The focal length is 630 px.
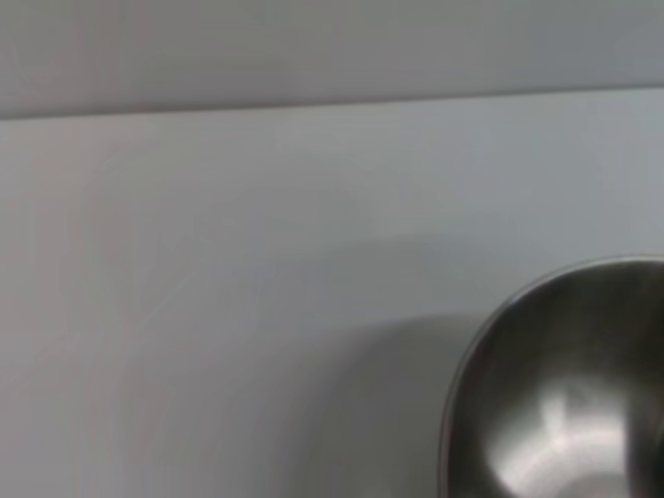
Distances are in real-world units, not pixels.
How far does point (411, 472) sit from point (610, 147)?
0.292 metres

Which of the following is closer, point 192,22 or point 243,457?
point 243,457

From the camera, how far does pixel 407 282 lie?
1.267 feet

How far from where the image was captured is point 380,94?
492 mm

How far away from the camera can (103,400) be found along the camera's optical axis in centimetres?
32.2

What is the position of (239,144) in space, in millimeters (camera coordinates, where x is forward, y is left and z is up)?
(438, 59, 74)

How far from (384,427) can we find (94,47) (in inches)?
11.88

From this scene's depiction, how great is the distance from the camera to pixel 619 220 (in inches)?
16.80

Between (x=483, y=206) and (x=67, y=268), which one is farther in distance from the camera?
(x=483, y=206)

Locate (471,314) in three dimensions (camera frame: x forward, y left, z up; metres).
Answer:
(0.378, -0.087, -0.038)

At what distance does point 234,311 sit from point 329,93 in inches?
7.90

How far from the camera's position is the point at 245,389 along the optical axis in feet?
1.090

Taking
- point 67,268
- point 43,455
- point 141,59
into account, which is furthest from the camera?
point 141,59

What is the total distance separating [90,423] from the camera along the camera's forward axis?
1.033 feet

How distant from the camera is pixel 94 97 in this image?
1.455 ft

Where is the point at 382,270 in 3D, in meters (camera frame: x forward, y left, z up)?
(0.389, -0.035, -0.011)

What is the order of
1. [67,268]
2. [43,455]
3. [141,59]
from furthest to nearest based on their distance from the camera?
1. [141,59]
2. [67,268]
3. [43,455]

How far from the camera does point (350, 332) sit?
358 millimetres

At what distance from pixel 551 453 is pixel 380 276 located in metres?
0.136

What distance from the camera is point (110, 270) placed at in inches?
14.49

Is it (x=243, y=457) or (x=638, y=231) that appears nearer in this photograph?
(x=243, y=457)

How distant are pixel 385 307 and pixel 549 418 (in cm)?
10.7

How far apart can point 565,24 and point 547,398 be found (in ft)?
0.922
